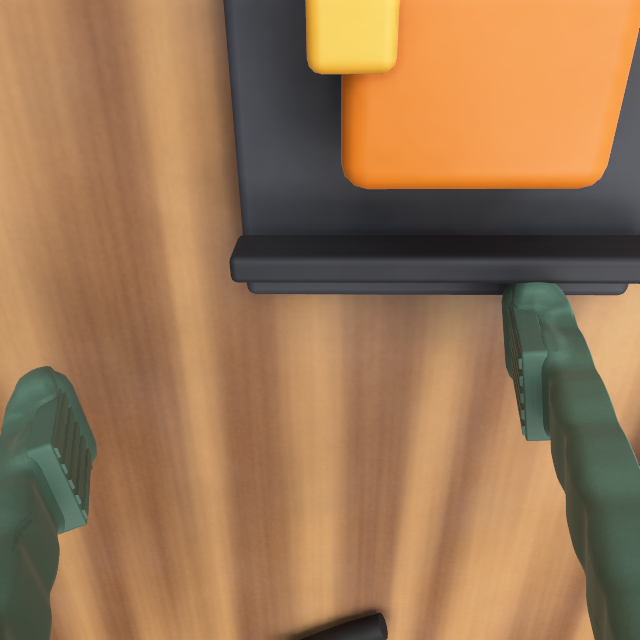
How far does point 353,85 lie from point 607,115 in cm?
5.4

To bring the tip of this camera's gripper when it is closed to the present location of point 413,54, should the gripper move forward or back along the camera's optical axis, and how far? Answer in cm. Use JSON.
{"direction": "back", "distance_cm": 5.8}

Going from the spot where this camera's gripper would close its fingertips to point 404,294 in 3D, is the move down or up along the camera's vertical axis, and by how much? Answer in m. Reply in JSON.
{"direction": "up", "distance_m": 0.022}

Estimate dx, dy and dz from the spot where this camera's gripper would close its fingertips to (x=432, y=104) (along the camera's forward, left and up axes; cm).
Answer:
(-5.3, -3.2, 5.9)

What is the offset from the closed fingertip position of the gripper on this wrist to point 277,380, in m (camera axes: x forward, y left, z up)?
(0.043, 0.008, -0.008)

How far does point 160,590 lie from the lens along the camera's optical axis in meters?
0.28

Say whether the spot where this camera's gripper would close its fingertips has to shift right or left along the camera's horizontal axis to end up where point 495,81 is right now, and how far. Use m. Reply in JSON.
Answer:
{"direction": "right", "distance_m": 0.044}

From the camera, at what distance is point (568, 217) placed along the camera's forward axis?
17.2 cm

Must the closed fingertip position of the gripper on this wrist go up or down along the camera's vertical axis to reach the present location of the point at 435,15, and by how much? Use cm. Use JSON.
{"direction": "up", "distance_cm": 7.3}

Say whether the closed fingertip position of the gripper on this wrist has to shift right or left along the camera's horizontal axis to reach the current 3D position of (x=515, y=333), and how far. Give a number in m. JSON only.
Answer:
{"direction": "right", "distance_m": 0.057}

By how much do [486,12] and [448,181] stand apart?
34 mm

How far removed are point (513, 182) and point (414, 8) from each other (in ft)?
0.14

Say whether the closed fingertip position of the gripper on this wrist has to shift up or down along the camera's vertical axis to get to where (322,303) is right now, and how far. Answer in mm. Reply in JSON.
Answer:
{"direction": "up", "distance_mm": 20}

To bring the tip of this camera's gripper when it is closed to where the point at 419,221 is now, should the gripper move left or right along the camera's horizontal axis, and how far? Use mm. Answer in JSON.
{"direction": "right", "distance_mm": 38}

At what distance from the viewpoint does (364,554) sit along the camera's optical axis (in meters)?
0.27

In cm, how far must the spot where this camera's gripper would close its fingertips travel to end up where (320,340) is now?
3.5

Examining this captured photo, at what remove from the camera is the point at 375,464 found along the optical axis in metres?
0.24

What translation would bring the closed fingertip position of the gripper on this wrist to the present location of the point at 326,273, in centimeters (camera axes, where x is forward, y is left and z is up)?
(-1.8, -1.0, 2.6)

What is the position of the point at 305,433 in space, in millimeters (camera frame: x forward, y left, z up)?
(231, 6, -45)

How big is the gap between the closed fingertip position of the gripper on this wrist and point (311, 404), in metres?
0.05
